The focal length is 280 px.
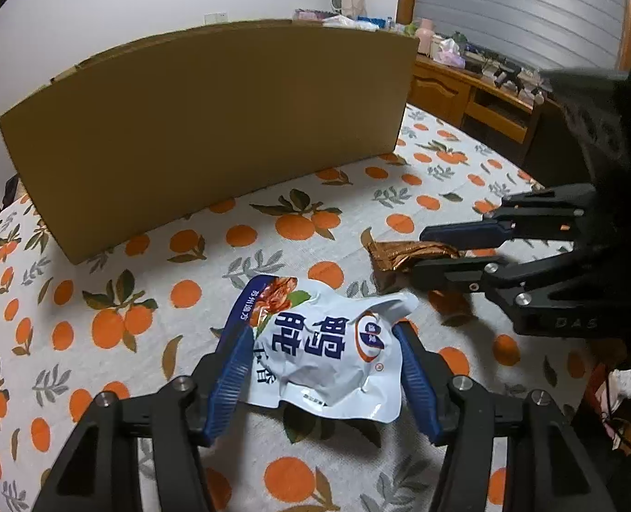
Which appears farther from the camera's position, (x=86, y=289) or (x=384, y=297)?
(x=86, y=289)

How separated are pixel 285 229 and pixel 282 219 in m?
0.010

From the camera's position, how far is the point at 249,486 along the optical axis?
3.28 inches

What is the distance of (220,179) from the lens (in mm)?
181

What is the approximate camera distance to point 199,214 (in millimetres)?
186

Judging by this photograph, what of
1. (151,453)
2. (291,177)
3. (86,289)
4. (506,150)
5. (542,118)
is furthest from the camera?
(506,150)

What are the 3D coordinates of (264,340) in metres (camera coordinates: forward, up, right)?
(0.110, -0.034, -0.021)

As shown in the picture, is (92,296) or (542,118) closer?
(92,296)

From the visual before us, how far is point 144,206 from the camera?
0.158m

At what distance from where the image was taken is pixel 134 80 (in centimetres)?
10.1

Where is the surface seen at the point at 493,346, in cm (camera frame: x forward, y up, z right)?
(13.0, -5.1, 10.0)

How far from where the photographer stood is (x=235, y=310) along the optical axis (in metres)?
0.127

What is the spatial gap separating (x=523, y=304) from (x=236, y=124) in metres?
0.179

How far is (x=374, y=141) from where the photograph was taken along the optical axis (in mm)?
236

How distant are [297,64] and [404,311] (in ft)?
0.503

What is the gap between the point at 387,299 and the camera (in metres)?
0.110

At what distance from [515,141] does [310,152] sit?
130.8 cm

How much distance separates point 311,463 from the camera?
0.093 m

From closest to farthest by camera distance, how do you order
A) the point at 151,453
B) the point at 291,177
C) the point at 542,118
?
the point at 151,453 < the point at 291,177 < the point at 542,118

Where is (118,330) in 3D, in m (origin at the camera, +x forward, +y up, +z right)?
(0.123, -0.040, -0.107)

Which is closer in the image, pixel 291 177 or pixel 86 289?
pixel 86 289

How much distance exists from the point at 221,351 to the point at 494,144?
1481mm

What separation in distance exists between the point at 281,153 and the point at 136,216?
4.36 inches
